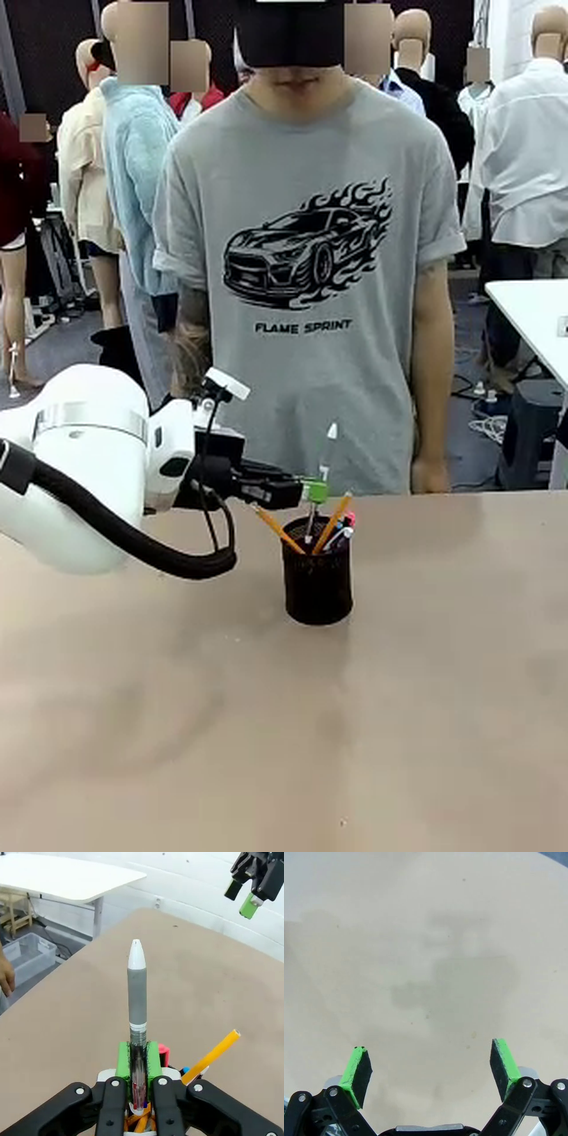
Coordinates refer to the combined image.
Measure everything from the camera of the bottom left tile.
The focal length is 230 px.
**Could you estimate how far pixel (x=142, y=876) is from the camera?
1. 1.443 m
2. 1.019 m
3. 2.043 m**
2. 1.019 m

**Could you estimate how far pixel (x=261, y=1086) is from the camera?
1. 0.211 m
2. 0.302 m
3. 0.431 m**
2. 0.302 m

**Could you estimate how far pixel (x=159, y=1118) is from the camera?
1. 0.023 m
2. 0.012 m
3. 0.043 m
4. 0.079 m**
4. 0.079 m

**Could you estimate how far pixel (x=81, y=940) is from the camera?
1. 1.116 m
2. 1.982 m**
2. 1.982 m

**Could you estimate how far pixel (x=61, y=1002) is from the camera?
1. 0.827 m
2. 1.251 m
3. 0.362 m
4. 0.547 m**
3. 0.362 m

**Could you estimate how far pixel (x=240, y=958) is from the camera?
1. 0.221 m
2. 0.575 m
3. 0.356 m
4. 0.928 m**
2. 0.575 m

